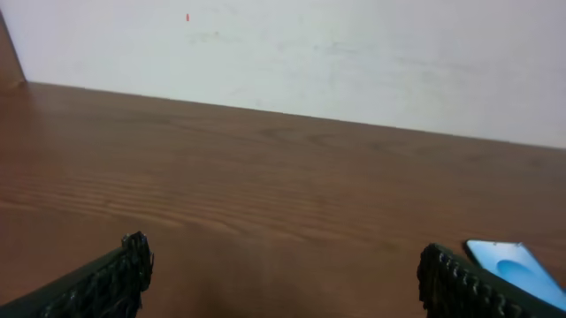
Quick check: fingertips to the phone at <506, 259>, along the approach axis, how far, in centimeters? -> 16.8cm
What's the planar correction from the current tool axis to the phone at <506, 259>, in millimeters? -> right by 250mm / down by 170mm
